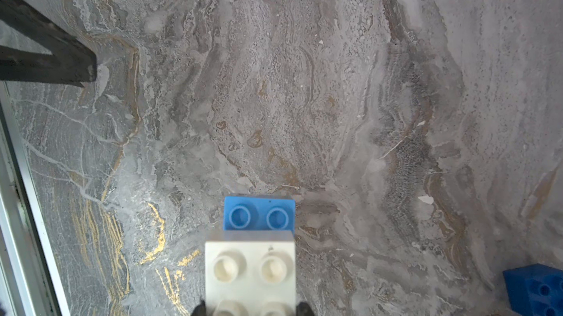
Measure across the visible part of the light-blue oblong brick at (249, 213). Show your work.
Real size: about 3.0 cm
Edge pixels: (223, 213), (294, 215)
Size in the image = sqrt((294 - 223)^2 + (215 - 213)^2) = 71 px
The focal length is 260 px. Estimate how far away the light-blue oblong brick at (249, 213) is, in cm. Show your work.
Depth = focal length * real size / size in the image = 260 * 3.0 / 71 = 11.0 cm
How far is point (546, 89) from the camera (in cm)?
22.7
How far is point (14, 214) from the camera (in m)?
0.242
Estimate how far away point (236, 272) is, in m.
0.087
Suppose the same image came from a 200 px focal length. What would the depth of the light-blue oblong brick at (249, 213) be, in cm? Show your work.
Depth = focal length * real size / size in the image = 200 * 3.0 / 71 = 8.5 cm
